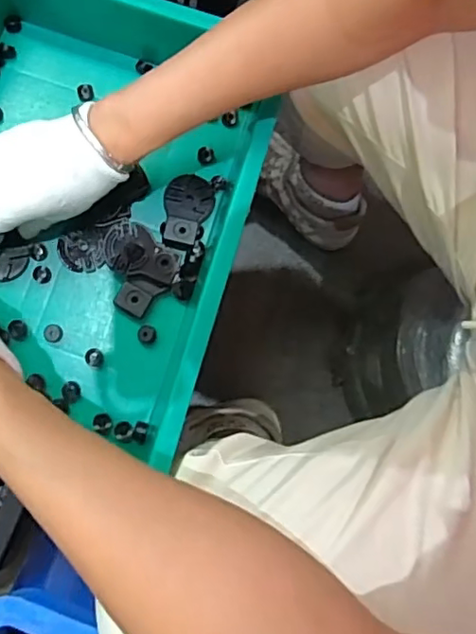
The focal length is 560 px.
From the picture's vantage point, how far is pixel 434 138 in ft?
1.390

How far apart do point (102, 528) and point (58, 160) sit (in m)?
0.229

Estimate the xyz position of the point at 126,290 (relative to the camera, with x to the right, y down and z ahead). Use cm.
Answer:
(-9.2, -2.5, 44.5)

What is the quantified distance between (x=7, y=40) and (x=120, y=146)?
0.666 feet

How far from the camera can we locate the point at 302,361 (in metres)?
0.794

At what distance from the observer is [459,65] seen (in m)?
0.389

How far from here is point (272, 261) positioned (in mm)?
791

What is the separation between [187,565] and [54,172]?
24.5 centimetres

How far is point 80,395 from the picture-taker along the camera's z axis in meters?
0.442

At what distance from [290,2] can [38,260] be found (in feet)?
0.887

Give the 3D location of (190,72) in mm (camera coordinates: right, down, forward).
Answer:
(-31, -157, 333)

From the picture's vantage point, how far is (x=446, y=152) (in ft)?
1.409

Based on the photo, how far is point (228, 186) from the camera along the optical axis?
1.532 ft

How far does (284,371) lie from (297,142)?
324mm

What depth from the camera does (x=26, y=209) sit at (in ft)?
1.196

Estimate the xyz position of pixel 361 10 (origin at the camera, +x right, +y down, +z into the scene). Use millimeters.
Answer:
(71, -181, 314)

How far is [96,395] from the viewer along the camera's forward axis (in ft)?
1.456
